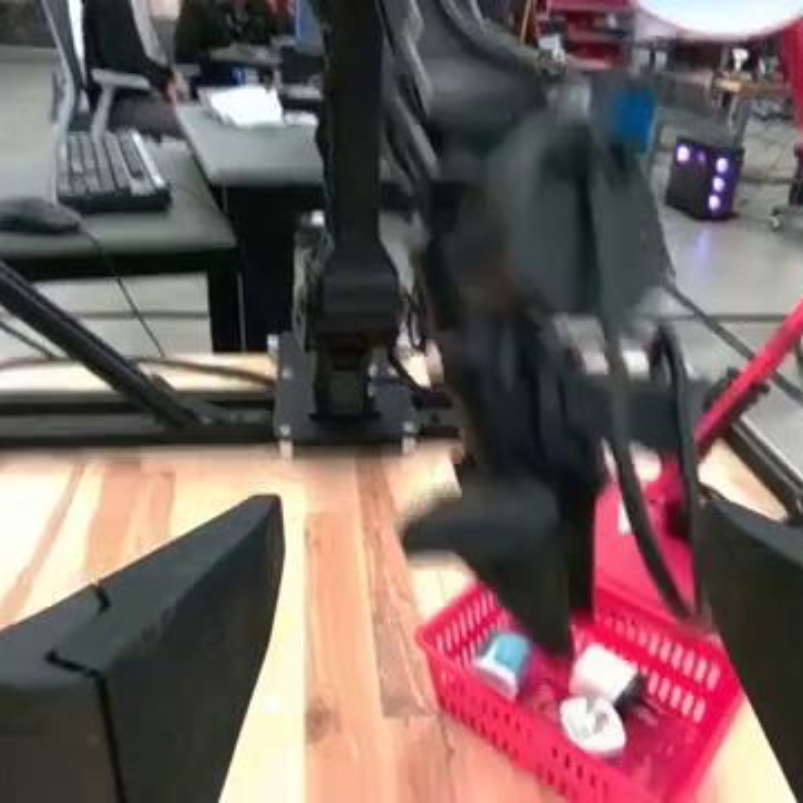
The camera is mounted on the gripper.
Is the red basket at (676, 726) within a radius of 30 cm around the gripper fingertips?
nope
